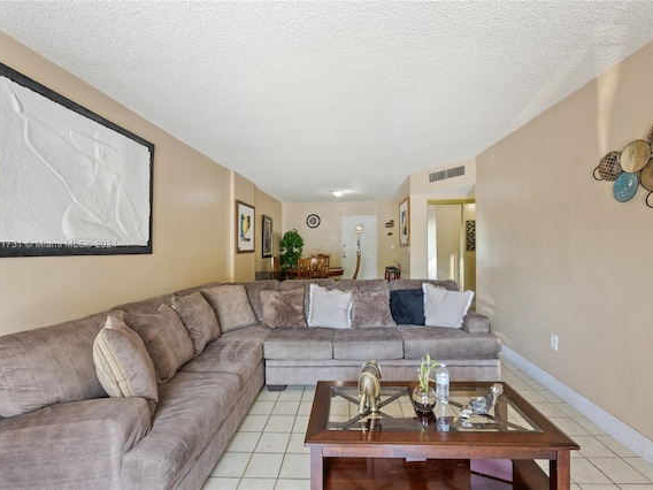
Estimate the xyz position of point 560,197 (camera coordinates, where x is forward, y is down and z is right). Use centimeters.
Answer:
(231, -38, 187)

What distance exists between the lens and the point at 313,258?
18.0 ft

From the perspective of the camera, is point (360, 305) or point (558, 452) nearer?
point (558, 452)

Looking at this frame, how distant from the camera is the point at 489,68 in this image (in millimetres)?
1845

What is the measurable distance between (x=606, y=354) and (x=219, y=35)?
3.05 m

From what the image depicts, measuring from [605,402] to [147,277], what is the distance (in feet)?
11.5

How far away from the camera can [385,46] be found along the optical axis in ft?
5.40

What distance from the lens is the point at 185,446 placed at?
129 cm

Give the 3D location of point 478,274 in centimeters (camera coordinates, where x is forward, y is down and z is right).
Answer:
(371, 37, 194)

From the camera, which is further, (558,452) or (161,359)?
(161,359)

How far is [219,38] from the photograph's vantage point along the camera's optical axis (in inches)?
62.6

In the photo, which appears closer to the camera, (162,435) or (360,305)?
(162,435)

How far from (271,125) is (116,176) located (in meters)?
1.30

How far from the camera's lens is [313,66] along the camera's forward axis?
1.83 meters

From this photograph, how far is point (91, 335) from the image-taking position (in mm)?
1579

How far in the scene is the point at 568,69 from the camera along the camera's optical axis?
1872 mm

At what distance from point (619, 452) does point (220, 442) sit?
7.66 feet

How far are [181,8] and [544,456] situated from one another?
2492 millimetres

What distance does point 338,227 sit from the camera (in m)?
7.48

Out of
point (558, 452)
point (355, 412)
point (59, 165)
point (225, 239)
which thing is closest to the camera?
point (558, 452)

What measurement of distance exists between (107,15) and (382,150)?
8.62 ft

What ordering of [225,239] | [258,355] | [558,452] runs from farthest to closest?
[225,239], [258,355], [558,452]

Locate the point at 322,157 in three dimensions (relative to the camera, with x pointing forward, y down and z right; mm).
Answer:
(3722, -1096, -41)
